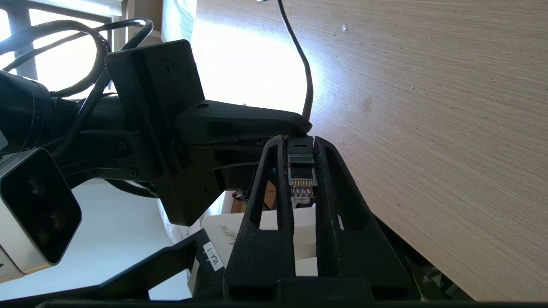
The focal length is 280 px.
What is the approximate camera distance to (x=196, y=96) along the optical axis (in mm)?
179

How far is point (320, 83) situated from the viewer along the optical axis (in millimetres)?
481

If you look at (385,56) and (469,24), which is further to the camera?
(385,56)

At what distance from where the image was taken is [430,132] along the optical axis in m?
0.322

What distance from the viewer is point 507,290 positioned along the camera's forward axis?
263mm

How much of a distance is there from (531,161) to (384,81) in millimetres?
185

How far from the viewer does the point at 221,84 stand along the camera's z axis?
2.887 ft

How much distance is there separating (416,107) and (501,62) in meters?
0.091

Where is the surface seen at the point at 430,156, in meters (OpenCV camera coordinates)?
(0.182, 0.001, 0.324)

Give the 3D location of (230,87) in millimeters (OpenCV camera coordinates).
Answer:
(-134, -203, 822)

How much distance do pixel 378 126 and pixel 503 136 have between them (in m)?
0.144

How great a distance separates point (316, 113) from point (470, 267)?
31.2 cm

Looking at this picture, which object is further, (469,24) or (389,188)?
(389,188)

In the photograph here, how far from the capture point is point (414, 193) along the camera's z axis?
340mm

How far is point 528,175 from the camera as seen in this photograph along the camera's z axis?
24.8 centimetres

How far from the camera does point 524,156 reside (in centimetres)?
25.0

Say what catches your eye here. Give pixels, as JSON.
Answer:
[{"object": "ethernet cable", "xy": [302, 182]}]

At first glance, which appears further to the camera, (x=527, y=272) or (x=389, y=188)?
(x=389, y=188)
